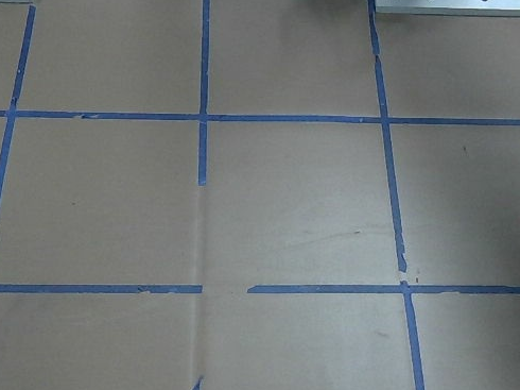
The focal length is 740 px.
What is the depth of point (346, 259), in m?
0.880
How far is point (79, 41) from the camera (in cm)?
102.7
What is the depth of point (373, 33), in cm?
105.5
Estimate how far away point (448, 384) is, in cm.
81.2
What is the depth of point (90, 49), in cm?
102.4
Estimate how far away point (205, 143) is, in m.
0.948
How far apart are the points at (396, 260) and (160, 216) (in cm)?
28.8
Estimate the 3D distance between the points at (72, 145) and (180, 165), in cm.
14.1
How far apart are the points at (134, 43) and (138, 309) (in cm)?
39.1
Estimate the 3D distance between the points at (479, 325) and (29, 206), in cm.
55.2
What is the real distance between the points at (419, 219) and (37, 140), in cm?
49.1
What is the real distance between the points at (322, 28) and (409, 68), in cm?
13.5
